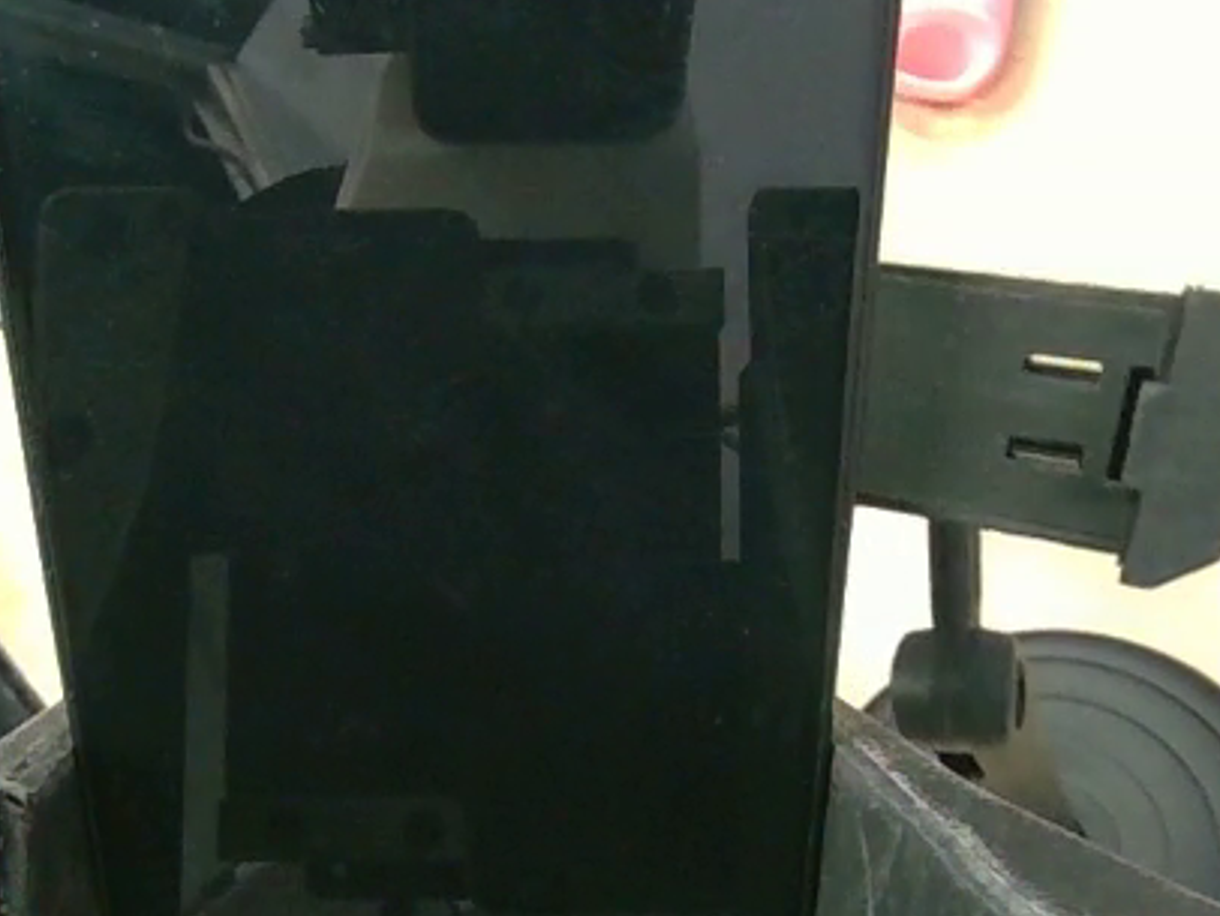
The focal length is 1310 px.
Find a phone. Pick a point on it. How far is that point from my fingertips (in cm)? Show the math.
Where the fingertips would meet: at (458, 710), depth ≈ 15.0 cm
Phone: at (434, 433), depth ≈ 10.4 cm
Ahead = object depth - fingertip depth = 10.4 - 15.0 = -4.6 cm
Right of the fingertips ≈ -0.1 cm
Down from the fingertips ≈ -2.7 cm
Total distance = √(ahead² + right² + down²) = √((-4.6)² + (-0.1)² + (-2.7)²) = 5.3 cm
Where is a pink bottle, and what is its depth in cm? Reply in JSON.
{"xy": [966, 52], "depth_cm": 37.4}
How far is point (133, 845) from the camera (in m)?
0.119
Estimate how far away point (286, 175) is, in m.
0.096
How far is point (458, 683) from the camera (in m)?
0.112
